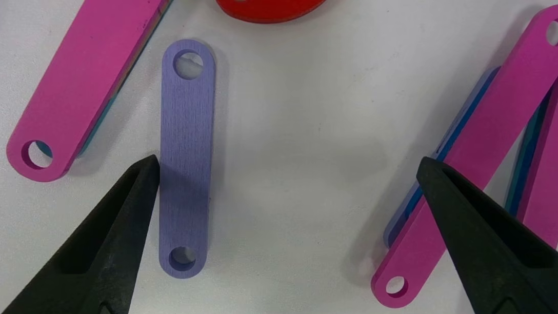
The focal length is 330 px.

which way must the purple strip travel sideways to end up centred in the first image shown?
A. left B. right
B. right

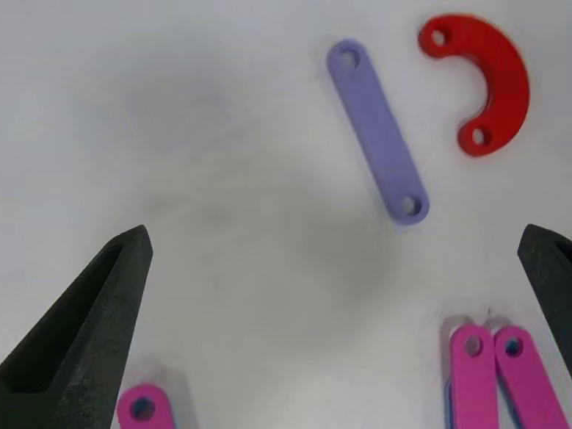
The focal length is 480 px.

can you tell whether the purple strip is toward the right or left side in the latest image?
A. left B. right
B. right

